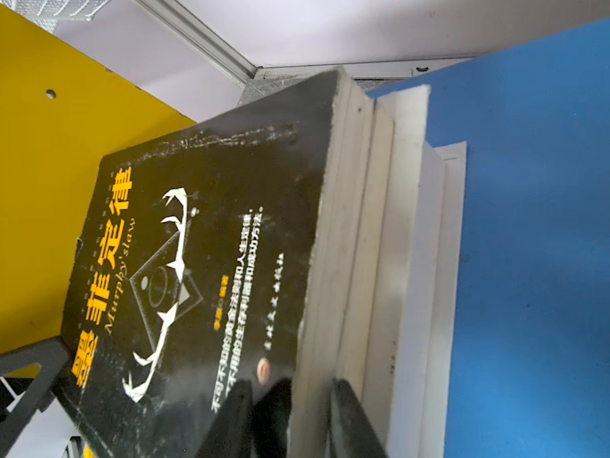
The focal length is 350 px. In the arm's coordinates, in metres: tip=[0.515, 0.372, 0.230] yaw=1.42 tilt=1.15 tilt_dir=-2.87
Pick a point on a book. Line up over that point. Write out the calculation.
Book: pixel (240, 272)
Where the gripper would land: (284, 398)
Gap right in the image ≈ -0.011 m
Gap up in the image ≈ 0.034 m
Image right, in the arm's axes = (cos(yaw), sin(yaw)) = (cos(1.42), sin(1.42)) = (0.150, 0.989)
Image up, in the arm's axes = (-sin(yaw), cos(yaw)) = (-0.989, 0.150)
Move = gap right × image right + gap up × image up = -0.011 × (0.150, 0.989) + 0.034 × (-0.989, 0.150) = (-0.035, -0.006) m
New position = tip + move = (0.515, 0.372) + (-0.035, -0.006) = (0.480, 0.366) m
Distance to move = √((-0.035)² + (-0.006)²) = 0.036 m
Lined up before the move (within 0.02 m)? 0.036 ≥ 0.02, so no
